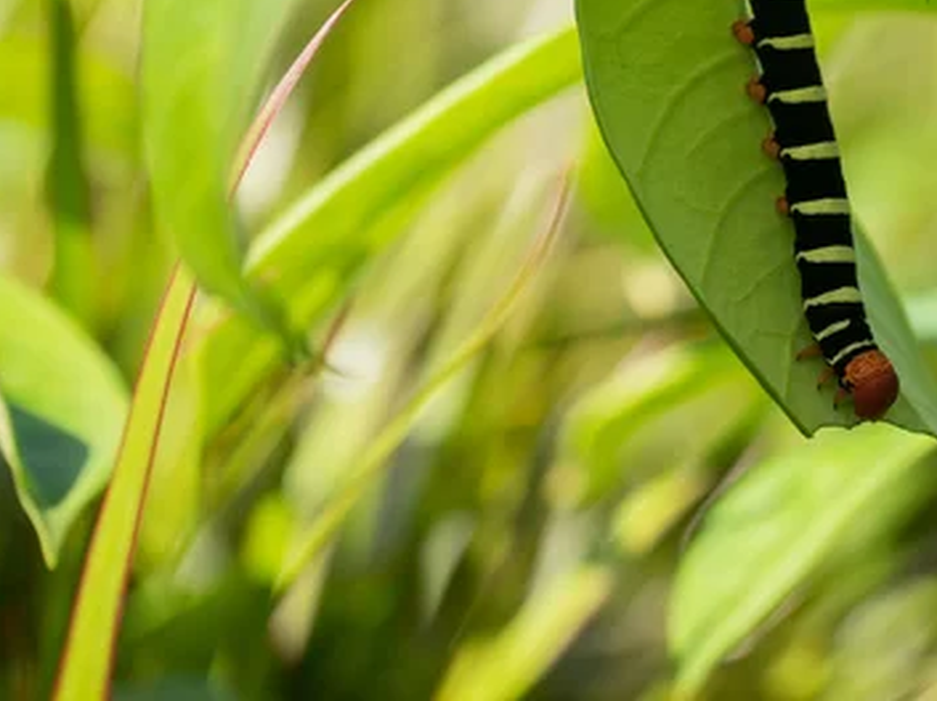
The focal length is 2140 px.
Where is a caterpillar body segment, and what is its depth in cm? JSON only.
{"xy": [808, 155], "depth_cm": 47.0}
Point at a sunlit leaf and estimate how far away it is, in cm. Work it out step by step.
Location: (375, 205)
Opposite edges: (205, 391), (572, 30)
Apparent size = √((572 − 205)² + (391 − 30)²) = 515 px
Actual size ≈ 12.0 cm
Distance from the camera = focal length × actual size ÷ apparent size = 2140 × 12.0 ÷ 515 = 49.9 cm
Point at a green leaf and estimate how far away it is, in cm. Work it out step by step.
Location: (412, 410)
Opposite edges: (274, 590), (566, 192)
Apparent size = √((566 − 274)² + (590 − 192)²) = 494 px
Actual size ≈ 13.4 cm
Distance from the camera = focal length × actual size ÷ apparent size = 2140 × 13.4 ÷ 494 = 58.0 cm
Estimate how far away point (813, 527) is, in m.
0.538
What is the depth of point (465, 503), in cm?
76.0
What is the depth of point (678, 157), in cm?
42.3
